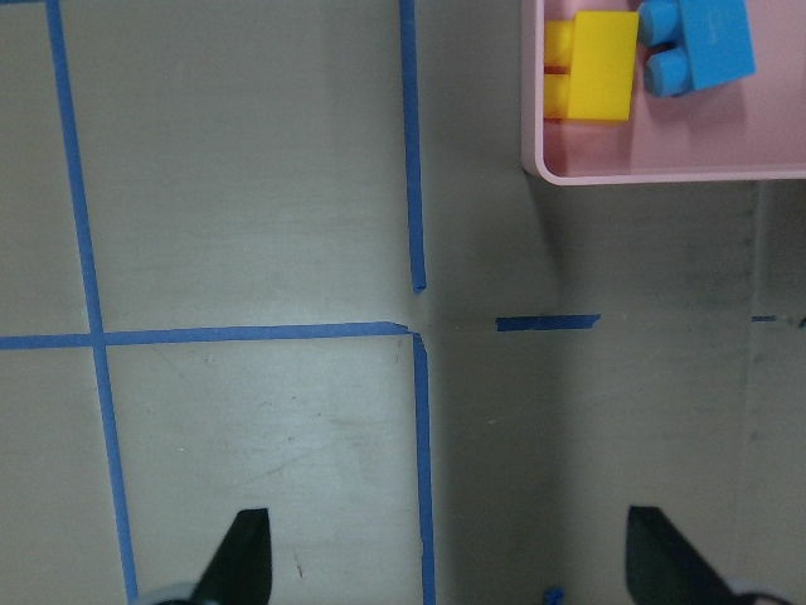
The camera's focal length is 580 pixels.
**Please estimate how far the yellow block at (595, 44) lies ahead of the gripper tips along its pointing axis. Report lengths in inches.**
8.8 in.

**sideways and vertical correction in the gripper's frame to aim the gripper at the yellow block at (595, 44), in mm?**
Right 105 mm and up 197 mm.

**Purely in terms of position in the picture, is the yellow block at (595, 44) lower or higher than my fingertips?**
Higher.

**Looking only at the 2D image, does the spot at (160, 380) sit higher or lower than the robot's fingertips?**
Higher.

